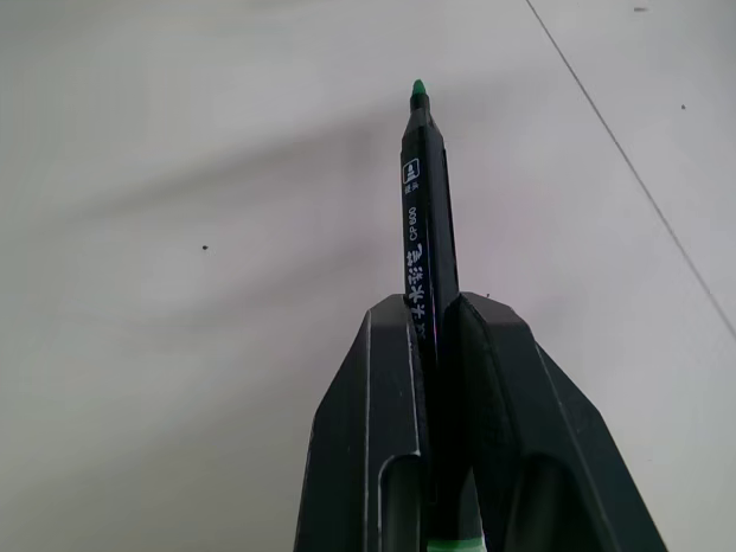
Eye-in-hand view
**Question:** Could you work out the distance between the marker seen at x=426, y=228 and the surface at x=321, y=408 (cm)?
**Answer:** 4.8

**Question:** Quick one: depth of the marker seen at x=426, y=228 (cm)?
**Answer:** 9.9

**Question:** Verify: the surface at x=321, y=408 has smaller depth from the camera than the surface at x=596, y=85. Answer yes or no.
**Answer:** yes

